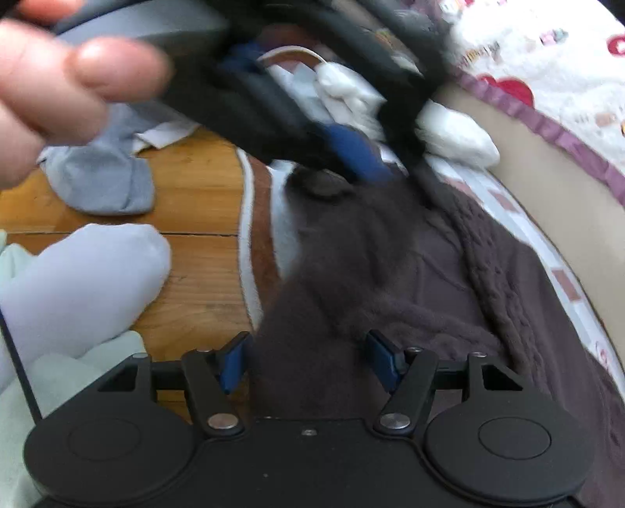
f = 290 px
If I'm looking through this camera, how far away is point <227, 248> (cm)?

It's 24.2cm away.

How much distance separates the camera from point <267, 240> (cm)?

24.8cm.

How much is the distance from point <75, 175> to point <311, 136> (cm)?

About 28.3cm, straight-line.

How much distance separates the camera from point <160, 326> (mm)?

The depth is 181mm.

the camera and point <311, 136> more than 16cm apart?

no

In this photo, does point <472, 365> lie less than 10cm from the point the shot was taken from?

yes

